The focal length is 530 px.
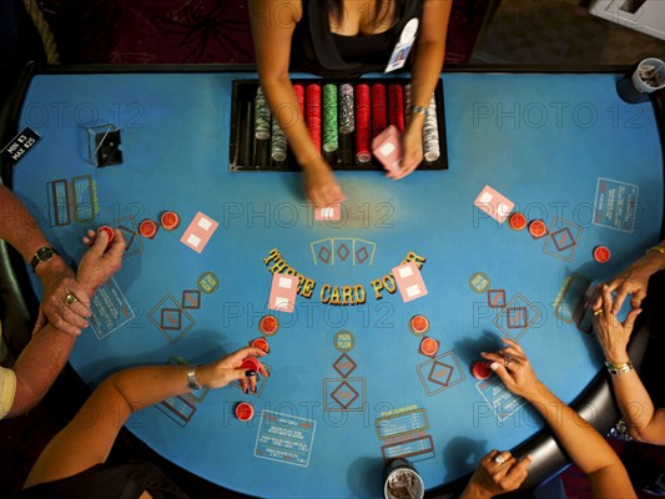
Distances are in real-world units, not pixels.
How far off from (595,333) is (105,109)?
194 cm

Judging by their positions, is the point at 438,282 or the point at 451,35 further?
the point at 451,35

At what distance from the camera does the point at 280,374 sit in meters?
1.79

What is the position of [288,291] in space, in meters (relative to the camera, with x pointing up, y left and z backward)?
(-0.14, 0.15, -1.82)

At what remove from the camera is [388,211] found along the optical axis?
188 cm

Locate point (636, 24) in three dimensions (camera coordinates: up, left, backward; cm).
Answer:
(106, -143, -245)

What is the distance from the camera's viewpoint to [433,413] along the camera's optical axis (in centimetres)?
176

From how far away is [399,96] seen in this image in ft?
6.42

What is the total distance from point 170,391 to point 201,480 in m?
0.32

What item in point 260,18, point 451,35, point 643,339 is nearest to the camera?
point 260,18

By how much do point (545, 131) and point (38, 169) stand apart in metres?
1.88

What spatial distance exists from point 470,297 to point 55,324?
4.60 ft

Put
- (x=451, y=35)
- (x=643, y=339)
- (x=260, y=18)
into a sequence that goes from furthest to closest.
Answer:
(x=451, y=35) → (x=643, y=339) → (x=260, y=18)

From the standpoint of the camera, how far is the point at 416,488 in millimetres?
1631

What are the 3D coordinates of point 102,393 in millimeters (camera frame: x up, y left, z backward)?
(-457, 727, -1694)

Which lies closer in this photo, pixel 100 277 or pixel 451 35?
pixel 100 277

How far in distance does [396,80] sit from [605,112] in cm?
80

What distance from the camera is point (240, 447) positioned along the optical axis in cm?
176

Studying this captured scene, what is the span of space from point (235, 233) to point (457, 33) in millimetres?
2081

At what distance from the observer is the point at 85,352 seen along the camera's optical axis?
1.85 meters

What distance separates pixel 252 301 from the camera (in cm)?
183

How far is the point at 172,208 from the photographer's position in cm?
191

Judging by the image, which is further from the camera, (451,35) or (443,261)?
(451,35)
